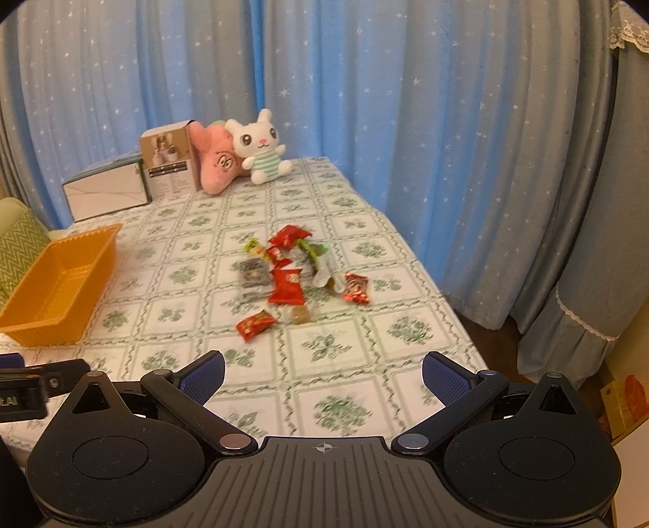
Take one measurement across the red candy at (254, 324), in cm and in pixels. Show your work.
Physical size ≈ 4.3 cm
Opposite edges: (240, 334), (269, 314)
Size in the image = √((269 − 240)² + (334 − 314)²) = 35 px
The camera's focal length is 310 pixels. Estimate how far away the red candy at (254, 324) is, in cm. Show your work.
Depth = focal length × physical size / size in the image = 310 × 4.3 / 35 = 38.1 cm
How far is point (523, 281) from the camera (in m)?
1.09
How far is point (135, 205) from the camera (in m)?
0.68
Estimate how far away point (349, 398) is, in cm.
28.8
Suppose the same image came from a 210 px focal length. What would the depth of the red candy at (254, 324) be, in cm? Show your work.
Depth = focal length × physical size / size in the image = 210 × 4.3 / 35 = 25.8 cm
